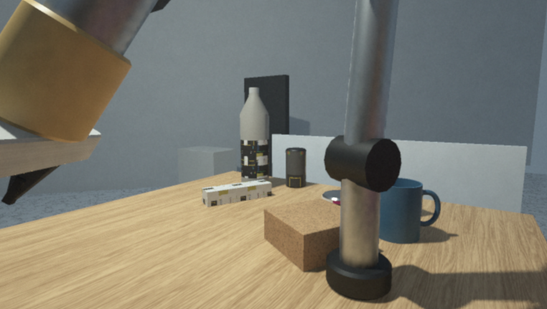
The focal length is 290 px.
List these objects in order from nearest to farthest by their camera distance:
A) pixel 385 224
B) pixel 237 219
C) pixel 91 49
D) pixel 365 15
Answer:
pixel 91 49
pixel 365 15
pixel 385 224
pixel 237 219

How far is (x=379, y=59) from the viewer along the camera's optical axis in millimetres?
356

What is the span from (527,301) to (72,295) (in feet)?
1.938

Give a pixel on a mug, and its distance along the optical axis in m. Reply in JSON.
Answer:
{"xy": [405, 211], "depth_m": 0.526}

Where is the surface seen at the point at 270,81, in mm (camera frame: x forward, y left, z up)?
(2475, 26, 617)

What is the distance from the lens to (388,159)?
0.366 meters

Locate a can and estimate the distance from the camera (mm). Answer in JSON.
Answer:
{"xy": [296, 167], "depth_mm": 912}

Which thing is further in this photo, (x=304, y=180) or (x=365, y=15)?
(x=304, y=180)

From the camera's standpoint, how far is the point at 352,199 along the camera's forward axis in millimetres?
381

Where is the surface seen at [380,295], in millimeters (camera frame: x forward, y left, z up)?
(378, -136, -180)

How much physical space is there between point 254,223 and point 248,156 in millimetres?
281

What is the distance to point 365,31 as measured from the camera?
14.11 inches

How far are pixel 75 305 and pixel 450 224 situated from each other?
2.215 ft

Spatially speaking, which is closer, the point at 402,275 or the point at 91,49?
the point at 91,49

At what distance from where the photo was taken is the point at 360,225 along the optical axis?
0.382 meters

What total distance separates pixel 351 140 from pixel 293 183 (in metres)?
0.556

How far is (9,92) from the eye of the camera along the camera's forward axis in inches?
6.70

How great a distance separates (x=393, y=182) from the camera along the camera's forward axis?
0.377 meters

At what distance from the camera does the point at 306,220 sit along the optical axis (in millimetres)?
495

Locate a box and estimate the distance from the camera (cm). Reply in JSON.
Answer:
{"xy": [304, 231], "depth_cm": 45.1}
